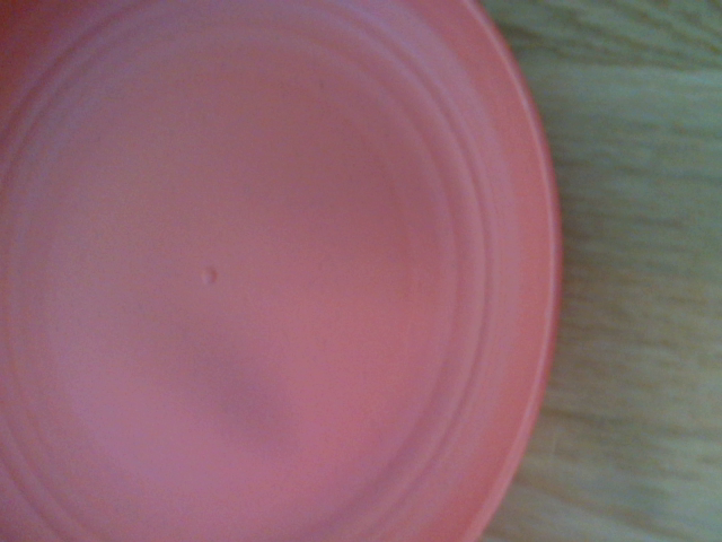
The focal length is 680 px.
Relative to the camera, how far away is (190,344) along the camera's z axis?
199 millimetres

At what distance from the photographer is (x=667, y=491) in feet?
0.57

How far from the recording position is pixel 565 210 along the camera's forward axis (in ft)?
0.60

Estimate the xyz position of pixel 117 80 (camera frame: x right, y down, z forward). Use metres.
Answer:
(-0.073, -0.055, 0.207)

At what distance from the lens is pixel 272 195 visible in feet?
0.64

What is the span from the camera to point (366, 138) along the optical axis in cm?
18.9

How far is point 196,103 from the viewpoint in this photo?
0.20 meters

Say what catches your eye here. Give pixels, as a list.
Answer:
- plate (270, 271)

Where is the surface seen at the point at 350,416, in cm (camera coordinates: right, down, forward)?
(-0.3, 4.1, 18.5)

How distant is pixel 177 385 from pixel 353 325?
0.183 ft

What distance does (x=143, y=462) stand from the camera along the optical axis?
0.655 ft

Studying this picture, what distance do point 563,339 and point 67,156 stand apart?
15.6 centimetres

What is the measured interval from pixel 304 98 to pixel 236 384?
0.08 metres

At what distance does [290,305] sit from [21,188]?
0.10 meters

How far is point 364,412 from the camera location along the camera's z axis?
184 mm
